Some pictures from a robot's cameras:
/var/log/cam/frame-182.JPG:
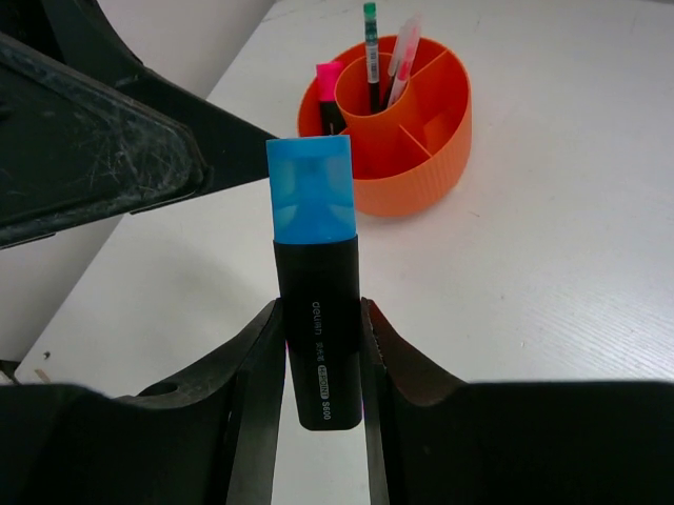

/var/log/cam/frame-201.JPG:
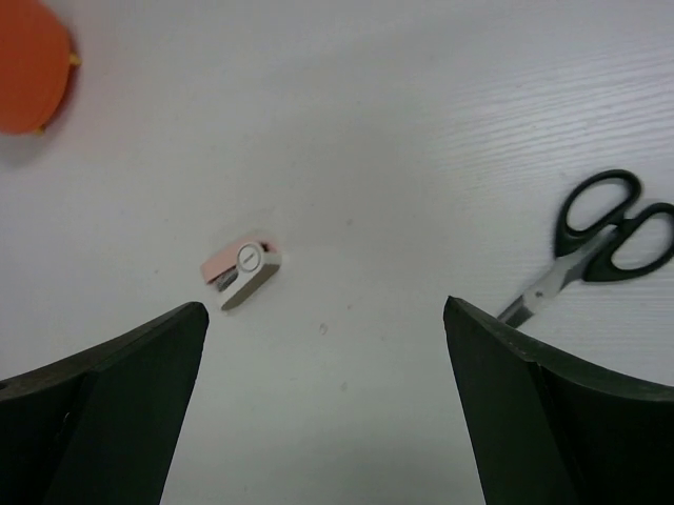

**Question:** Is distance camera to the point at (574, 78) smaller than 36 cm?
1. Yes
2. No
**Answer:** 1

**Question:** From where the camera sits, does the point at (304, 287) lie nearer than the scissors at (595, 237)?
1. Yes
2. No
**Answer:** 2

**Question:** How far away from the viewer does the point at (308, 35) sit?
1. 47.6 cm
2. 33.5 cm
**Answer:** 2

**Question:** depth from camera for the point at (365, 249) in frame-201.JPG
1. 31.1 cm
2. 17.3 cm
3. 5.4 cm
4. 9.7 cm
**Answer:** 1

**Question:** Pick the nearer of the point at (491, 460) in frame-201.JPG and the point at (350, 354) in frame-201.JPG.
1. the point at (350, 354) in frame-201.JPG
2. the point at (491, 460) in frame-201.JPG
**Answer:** 2

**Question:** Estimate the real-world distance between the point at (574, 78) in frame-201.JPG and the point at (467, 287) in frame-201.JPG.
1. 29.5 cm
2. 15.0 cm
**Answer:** 2

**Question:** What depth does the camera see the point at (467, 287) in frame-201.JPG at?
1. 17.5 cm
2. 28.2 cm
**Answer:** 2

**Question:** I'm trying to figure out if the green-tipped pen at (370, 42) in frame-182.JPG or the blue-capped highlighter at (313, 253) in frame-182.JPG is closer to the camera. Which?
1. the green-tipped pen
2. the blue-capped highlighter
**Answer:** 2

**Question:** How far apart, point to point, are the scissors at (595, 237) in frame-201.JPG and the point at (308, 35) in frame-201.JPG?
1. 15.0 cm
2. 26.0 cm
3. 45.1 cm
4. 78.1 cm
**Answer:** 2

